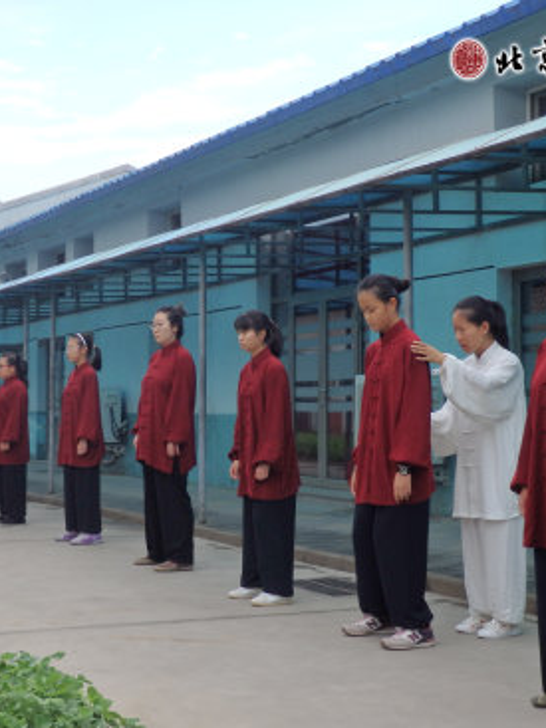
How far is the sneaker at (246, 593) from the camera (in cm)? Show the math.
Opposite edges: (228, 592), (259, 594)
Actual size across the view ≈ 17.6 cm
Size in pixels = √((259 - 228)² + (594 - 592)²) = 31 px
Focal length ≈ 1260 px
Distance = focal length × actual size / size in pixels = 1260 × 17.6 / 31 = 715.4 cm
